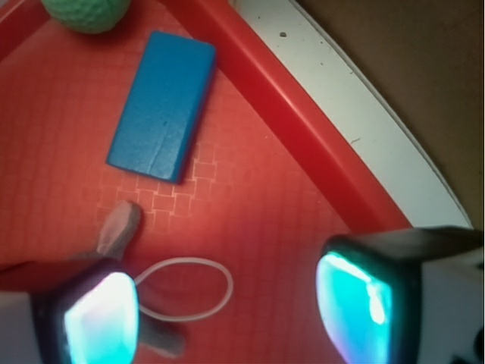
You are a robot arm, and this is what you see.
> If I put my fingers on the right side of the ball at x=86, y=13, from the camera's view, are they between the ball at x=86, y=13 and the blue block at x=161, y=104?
yes
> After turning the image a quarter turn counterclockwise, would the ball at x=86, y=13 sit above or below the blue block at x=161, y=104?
below
